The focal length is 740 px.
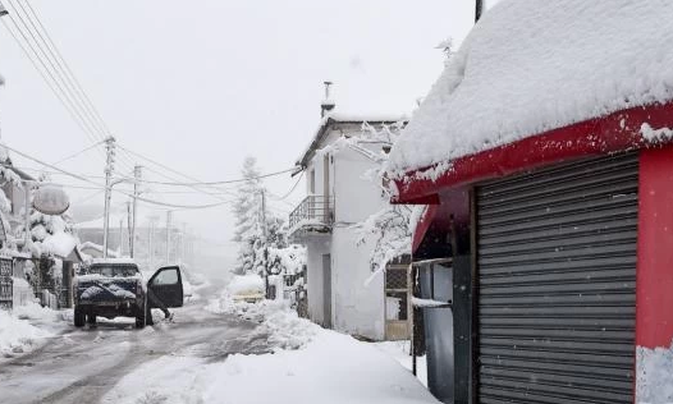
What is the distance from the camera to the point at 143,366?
12988 mm

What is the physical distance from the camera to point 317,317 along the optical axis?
3285 centimetres

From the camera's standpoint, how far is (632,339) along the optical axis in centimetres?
536

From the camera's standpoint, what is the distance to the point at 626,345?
542 centimetres

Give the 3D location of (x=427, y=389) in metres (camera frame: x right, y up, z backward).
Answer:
(1.13, -2.31, -8.94)

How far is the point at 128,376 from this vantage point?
11.7 meters

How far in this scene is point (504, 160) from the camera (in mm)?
6195

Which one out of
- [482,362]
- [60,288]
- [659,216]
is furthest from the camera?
[60,288]

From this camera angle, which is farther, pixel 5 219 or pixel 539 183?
pixel 5 219

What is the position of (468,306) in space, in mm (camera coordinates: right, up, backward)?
(1396, -1101, -7711)

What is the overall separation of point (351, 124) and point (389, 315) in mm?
7968

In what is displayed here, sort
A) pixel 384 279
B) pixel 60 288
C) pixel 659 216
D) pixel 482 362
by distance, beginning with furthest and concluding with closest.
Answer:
pixel 60 288 → pixel 384 279 → pixel 482 362 → pixel 659 216

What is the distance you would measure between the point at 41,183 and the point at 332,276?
15.7 metres

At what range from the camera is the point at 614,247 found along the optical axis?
5588 millimetres

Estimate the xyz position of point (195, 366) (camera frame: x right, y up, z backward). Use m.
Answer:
(-2.43, -2.84, -12.67)

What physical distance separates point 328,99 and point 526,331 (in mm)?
30306

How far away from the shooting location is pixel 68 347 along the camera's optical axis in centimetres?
1723

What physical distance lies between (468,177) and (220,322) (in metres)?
21.8

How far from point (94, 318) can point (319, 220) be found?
9.27m

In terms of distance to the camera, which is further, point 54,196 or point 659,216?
point 54,196

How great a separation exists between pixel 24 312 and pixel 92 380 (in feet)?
63.5

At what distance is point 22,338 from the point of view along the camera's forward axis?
18506 mm
